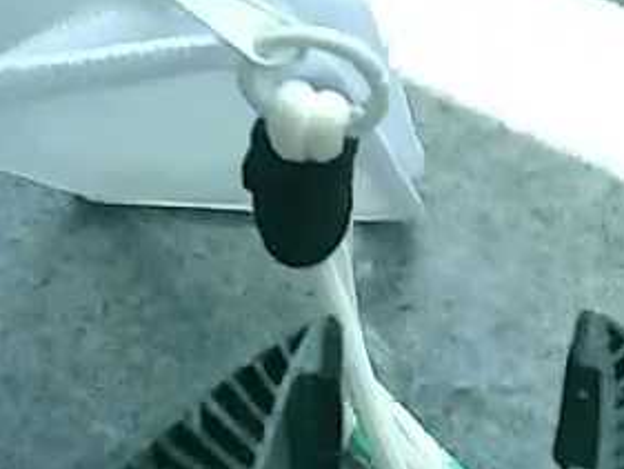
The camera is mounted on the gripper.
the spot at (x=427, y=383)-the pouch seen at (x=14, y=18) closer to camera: pouch seen at (x=14, y=18)
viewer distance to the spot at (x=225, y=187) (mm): 325
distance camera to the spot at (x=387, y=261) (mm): 337
